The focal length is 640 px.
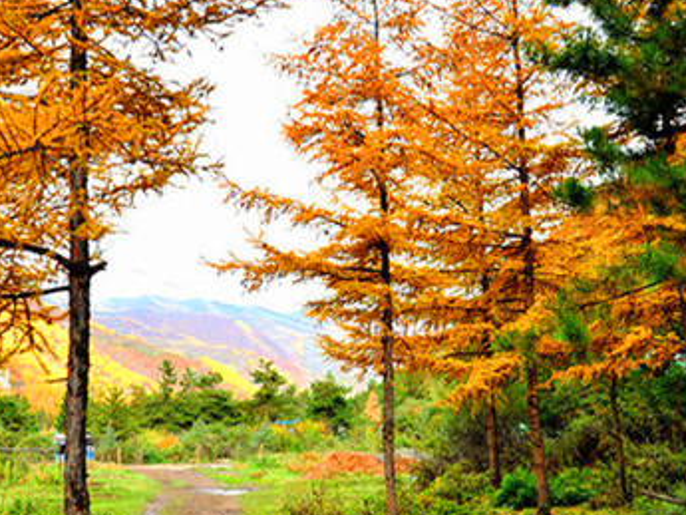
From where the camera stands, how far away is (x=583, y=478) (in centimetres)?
1328

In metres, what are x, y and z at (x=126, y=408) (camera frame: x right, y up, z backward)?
(-12.92, -8.99, -37.10)

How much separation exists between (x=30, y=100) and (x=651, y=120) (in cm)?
593

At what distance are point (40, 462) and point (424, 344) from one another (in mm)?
20344

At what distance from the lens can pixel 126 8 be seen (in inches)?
207

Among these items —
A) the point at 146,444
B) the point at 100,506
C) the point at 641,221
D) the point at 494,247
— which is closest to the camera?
the point at 641,221

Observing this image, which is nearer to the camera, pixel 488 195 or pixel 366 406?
pixel 488 195

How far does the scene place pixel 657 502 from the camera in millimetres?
9873

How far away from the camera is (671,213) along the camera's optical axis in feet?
20.7

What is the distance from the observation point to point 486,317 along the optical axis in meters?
11.7

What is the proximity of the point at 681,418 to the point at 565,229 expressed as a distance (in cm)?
445

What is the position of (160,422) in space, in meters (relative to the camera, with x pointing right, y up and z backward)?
(-11.10, -9.98, -37.90)

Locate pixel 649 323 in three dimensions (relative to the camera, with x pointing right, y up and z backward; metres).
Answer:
(4.84, -1.05, -10.75)

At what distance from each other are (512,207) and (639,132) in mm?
4566

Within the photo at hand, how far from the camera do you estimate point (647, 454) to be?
41.3 feet

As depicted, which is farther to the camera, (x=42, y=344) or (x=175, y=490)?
(x=175, y=490)

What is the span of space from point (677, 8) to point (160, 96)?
526 centimetres

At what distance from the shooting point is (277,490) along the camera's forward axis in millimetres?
18736

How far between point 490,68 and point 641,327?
16.7 ft

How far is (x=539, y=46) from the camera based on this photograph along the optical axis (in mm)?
7150

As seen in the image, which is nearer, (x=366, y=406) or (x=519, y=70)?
(x=519, y=70)

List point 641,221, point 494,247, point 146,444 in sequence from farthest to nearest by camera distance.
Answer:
point 146,444 > point 494,247 > point 641,221

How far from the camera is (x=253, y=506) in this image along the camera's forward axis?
52.6 feet
